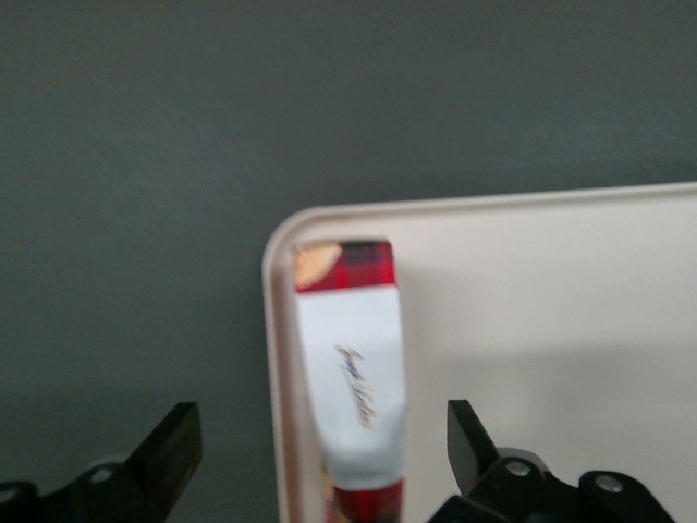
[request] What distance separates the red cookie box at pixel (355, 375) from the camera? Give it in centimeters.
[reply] The red cookie box at pixel (355, 375) lies at roughly 16.8 centimeters from the camera.
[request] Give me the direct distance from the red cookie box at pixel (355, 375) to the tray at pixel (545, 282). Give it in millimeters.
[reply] The 3D distance between the red cookie box at pixel (355, 375) and the tray at pixel (545, 282) comes to 136 millimeters.
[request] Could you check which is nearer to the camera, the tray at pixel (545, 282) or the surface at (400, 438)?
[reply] Of the surface at (400, 438) and the tray at pixel (545, 282), the one nearer the lens is the surface at (400, 438).
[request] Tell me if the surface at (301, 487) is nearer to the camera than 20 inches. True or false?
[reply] true
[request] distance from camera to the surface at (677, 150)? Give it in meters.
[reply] Measured from the camera, the surface at (677, 150) is 0.242 meters away.
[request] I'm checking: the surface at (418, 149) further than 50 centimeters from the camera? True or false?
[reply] false
